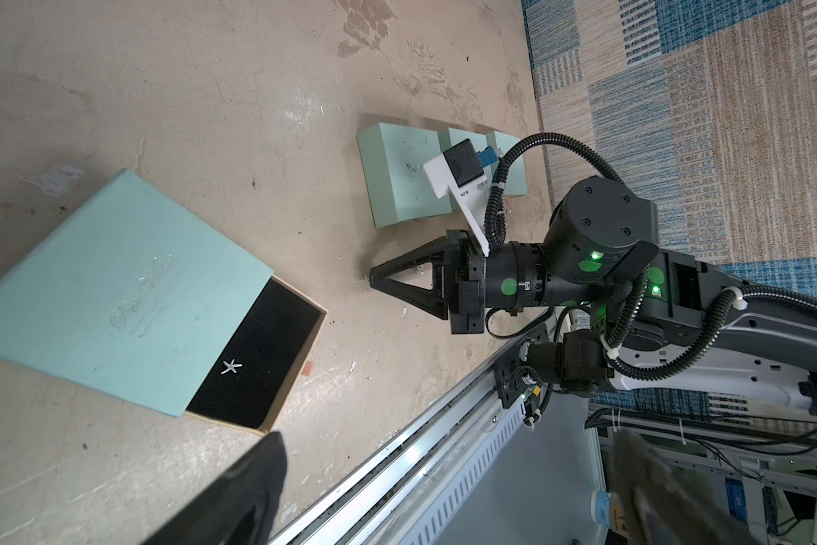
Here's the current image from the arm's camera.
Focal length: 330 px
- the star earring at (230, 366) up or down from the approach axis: Down
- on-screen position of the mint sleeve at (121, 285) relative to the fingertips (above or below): Above
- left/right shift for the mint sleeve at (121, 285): Left 6.2 in
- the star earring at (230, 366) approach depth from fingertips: 3.6 in
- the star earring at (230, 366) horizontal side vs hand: Left
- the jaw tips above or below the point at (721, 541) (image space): Above
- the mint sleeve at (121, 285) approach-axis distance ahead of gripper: 2.9 in
